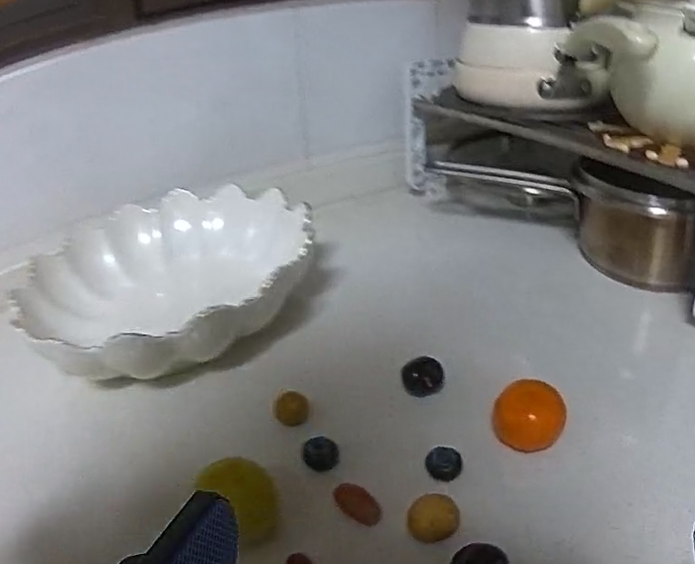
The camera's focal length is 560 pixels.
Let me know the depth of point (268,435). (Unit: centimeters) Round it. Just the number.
36
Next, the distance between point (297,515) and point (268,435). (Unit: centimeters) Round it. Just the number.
7
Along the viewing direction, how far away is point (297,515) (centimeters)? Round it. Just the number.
30
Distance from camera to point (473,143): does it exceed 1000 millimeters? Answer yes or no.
no
